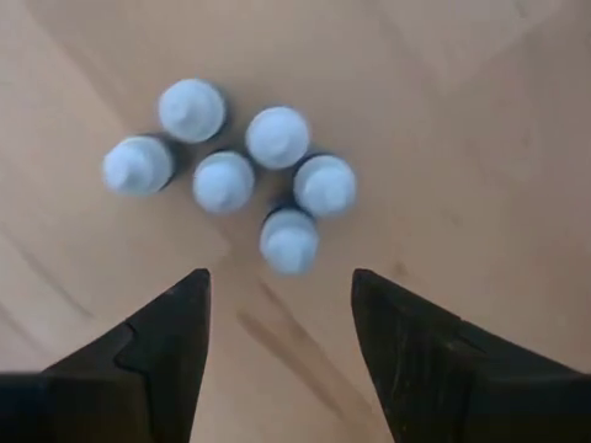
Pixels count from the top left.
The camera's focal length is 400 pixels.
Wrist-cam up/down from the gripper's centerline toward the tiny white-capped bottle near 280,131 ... up
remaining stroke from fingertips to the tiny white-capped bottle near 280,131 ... 0.4 inches
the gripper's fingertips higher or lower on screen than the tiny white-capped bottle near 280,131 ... lower
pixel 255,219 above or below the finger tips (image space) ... above
